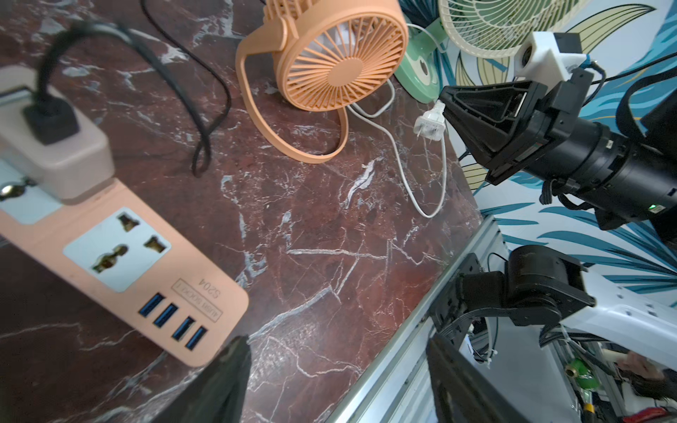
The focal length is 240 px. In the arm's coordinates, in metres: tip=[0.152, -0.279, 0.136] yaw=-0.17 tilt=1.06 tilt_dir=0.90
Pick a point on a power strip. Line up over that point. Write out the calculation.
Power strip: pixel (102, 241)
Spot straight below the gripper: (232, 331)
Offset right in the image ≈ -0.086 m
Offset up in the image ≈ 0.045 m
Image right, in the arm's axes = (cos(yaw), sin(yaw)) = (cos(-0.17), sin(-0.17)) = (0.986, -0.169)
Image up, in the arm's axes = (-sin(yaw), cos(yaw)) = (0.169, 0.986)
Move = offset right × image right + offset up × image up = -0.086 × (0.986, -0.169) + 0.045 × (0.169, 0.986) = (-0.077, 0.059) m
Goal = tip + move = (0.152, -0.279) + (-0.077, 0.059) = (0.075, -0.220) m
Length of the move = √((-0.077)² + 0.059²) = 0.097 m
Lined up before moving (within 0.02 m)? 0.097 ≥ 0.02, so no
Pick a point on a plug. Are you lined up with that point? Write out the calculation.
Plug: pixel (428, 125)
Spot straight below the gripper: (232, 331)
Offset right in the image ≈ 0.127 m
Offset up in the image ≈ 0.180 m
Image right, in the arm's axes = (cos(yaw), sin(yaw)) = (cos(-0.17), sin(-0.17)) = (0.986, -0.169)
Image up, in the arm's axes = (-sin(yaw), cos(yaw)) = (0.169, 0.986)
Move = offset right × image right + offset up × image up = 0.127 × (0.986, -0.169) + 0.180 × (0.169, 0.986) = (0.156, 0.156) m
Goal = tip + move = (0.152, -0.279) + (0.156, 0.156) = (0.308, -0.123) m
Length of the move = √(0.156² + 0.156²) = 0.221 m
Lined up (within 0.02 m)? 0.221 ≥ 0.02, so no
